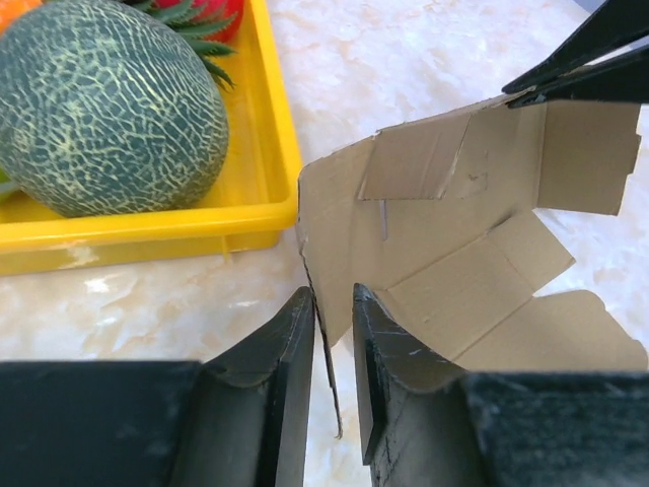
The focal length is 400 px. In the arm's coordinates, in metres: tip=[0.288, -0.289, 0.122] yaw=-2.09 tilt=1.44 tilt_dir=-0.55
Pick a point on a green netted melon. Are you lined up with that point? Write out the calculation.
Green netted melon: pixel (114, 121)
Where the gripper would land if it went straight down: (300, 369)
Gap right in the image ≈ -0.099 m
Gap up in the image ≈ 0.074 m
Image right, in the arm's axes = (cos(yaw), sin(yaw)) = (cos(-2.09), sin(-2.09)) = (-0.496, -0.868)
Image up, in the arm's axes = (-sin(yaw), cos(yaw)) = (0.868, -0.496)
Move = gap right * image right + gap up * image up = -0.099 * (-0.496, -0.868) + 0.074 * (0.868, -0.496) = (0.113, 0.049) m
New position = tip + move = (0.288, -0.289) + (0.113, 0.049) = (0.401, -0.240) m
Length of the move = sqrt(0.113^2 + 0.049^2) = 0.123 m
Lined up (within 0.02 m)? 0.123 >= 0.02, so no
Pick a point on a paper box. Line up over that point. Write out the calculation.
Paper box: pixel (418, 213)
Where the gripper would land if it went straight down: (300, 369)
Gap right in the image ≈ 0.064 m
Gap up in the image ≈ 0.086 m
Image right, in the arm's axes = (cos(yaw), sin(yaw)) = (cos(-2.09), sin(-2.09)) = (-0.496, -0.868)
Image up, in the arm's axes = (-sin(yaw), cos(yaw)) = (0.868, -0.496)
Move = gap right * image right + gap up * image up = 0.064 * (-0.496, -0.868) + 0.086 * (0.868, -0.496) = (0.043, -0.098) m
New position = tip + move = (0.288, -0.289) + (0.043, -0.098) = (0.331, -0.387) m
Length of the move = sqrt(0.043^2 + (-0.098)^2) = 0.107 m
Already lined up (within 0.02 m)? 0.107 >= 0.02, so no
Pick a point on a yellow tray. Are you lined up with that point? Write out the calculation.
Yellow tray: pixel (248, 207)
Where the gripper would land if it went straight down: (300, 369)
Gap right in the image ≈ -0.039 m
Gap up in the image ≈ 0.068 m
Image right, in the arm's axes = (cos(yaw), sin(yaw)) = (cos(-2.09), sin(-2.09)) = (-0.496, -0.868)
Image up, in the arm's axes = (-sin(yaw), cos(yaw)) = (0.868, -0.496)
Move = gap right * image right + gap up * image up = -0.039 * (-0.496, -0.868) + 0.068 * (0.868, -0.496) = (0.078, 0.000) m
New position = tip + move = (0.288, -0.289) + (0.078, 0.000) = (0.366, -0.289) m
Length of the move = sqrt(0.078^2 + 0.000^2) = 0.078 m
Lined up (within 0.02 m)? 0.078 >= 0.02, so no
